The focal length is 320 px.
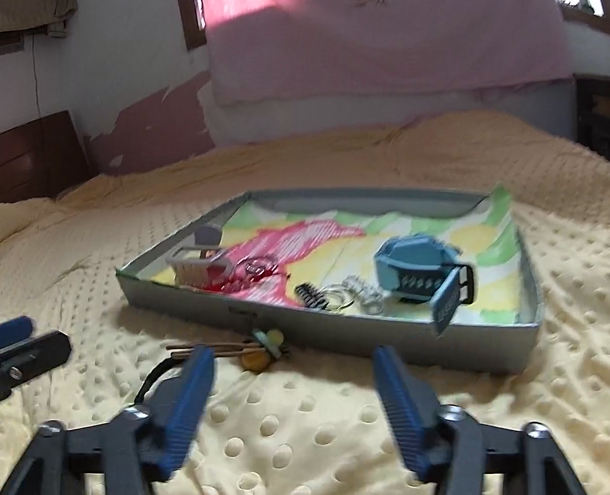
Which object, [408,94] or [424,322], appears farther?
[408,94]

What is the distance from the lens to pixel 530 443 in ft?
0.180

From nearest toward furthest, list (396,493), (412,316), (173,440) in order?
(173,440)
(396,493)
(412,316)

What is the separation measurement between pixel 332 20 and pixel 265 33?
0.251m

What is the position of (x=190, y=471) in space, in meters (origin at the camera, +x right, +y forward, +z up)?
(-0.055, 0.117, -0.108)

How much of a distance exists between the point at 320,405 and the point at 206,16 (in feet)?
4.479

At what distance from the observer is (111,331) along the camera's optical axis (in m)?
0.239

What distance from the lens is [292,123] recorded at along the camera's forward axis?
1119 mm

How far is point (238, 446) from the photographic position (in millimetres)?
128

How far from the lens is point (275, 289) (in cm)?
26.3

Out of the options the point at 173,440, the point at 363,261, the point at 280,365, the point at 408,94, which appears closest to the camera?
the point at 173,440

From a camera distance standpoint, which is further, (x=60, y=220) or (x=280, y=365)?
(x=60, y=220)

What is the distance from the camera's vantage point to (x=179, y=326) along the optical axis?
22.9cm

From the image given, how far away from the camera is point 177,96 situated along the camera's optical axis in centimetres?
118.3

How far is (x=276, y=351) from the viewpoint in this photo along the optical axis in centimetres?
17.8

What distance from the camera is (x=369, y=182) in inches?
26.70

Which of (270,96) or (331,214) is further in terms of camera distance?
(270,96)

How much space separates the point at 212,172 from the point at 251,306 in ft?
3.085

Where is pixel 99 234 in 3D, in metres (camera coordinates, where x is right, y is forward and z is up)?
(-0.394, 0.514, 0.031)

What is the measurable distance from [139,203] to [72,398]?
3.045 ft

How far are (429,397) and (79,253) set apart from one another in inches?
22.27

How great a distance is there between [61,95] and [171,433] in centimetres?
200.7

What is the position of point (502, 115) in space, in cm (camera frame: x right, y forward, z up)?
(56.3, 71.8, 38.7)
